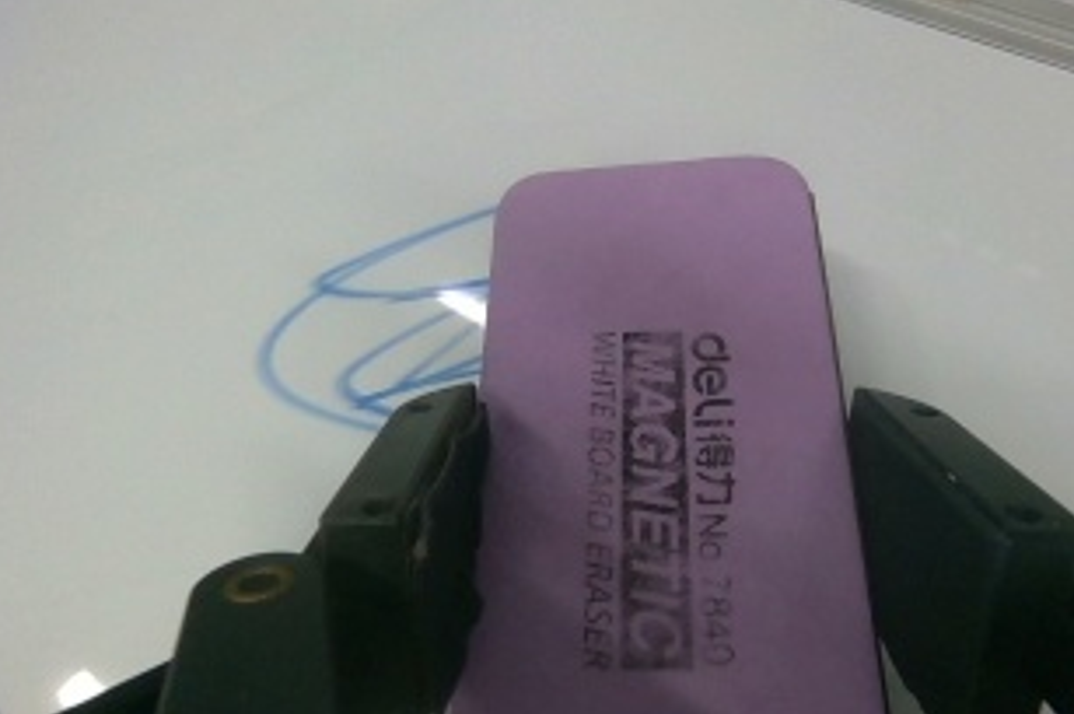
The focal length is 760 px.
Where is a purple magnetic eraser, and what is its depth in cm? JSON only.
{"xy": [673, 705], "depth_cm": 7.8}
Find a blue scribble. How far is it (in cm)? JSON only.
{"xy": [358, 404], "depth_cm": 14.4}
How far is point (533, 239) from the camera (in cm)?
10.3
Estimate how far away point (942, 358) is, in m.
0.136
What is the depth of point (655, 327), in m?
0.095
